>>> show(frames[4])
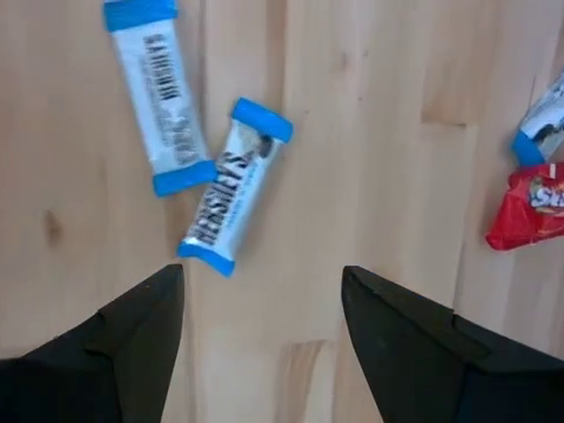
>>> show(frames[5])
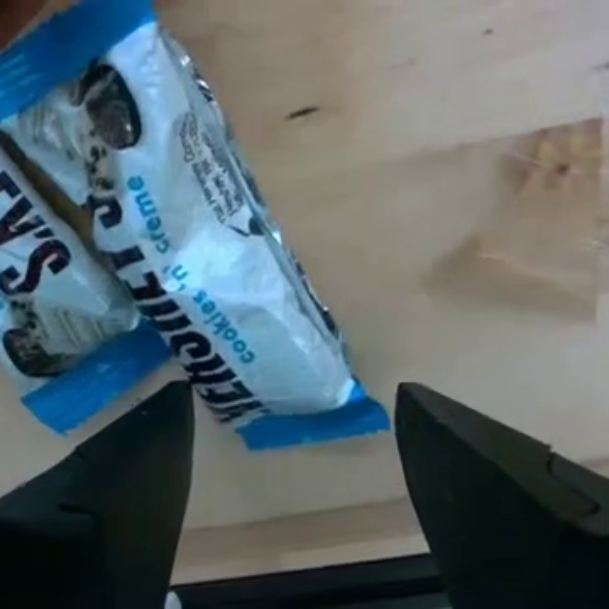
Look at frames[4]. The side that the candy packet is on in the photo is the left.
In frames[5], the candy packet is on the left.
